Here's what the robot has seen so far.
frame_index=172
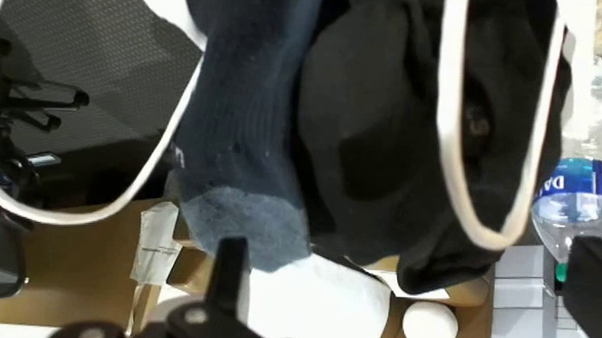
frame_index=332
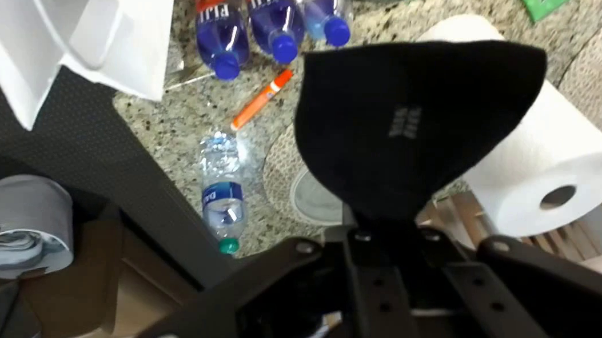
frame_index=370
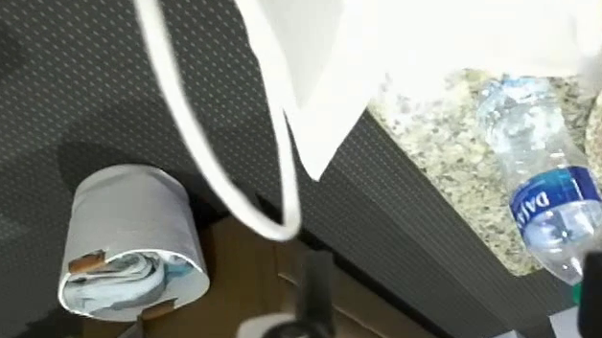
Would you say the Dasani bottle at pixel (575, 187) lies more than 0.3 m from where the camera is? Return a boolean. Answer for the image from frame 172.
True

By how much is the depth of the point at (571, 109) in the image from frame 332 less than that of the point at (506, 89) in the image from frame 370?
0.10 m

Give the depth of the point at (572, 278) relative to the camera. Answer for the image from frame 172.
0.16 m

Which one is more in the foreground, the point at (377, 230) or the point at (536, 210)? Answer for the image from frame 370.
The point at (536, 210)

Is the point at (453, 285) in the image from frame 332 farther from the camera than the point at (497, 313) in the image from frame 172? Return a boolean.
False

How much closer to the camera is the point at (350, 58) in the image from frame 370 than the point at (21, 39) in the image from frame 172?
1.95 m

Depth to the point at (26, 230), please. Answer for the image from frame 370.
2.04 m

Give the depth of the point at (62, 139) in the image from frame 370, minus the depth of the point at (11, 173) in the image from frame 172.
-0.56 m

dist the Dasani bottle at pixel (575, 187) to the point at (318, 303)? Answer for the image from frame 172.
2.10 m

